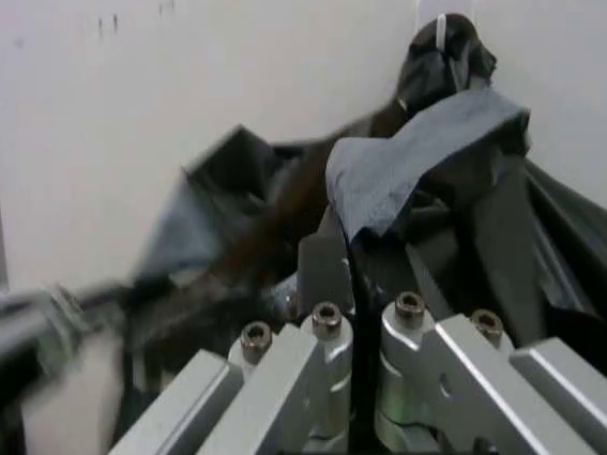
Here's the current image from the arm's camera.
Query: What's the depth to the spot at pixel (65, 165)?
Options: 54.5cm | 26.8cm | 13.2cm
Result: 54.5cm
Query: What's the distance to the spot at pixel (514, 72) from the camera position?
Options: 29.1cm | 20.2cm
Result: 29.1cm
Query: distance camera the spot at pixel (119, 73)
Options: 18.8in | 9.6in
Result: 18.8in
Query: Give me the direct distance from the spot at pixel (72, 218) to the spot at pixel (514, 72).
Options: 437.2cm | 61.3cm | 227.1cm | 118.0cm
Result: 61.3cm
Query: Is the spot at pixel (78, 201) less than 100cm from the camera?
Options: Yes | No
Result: Yes
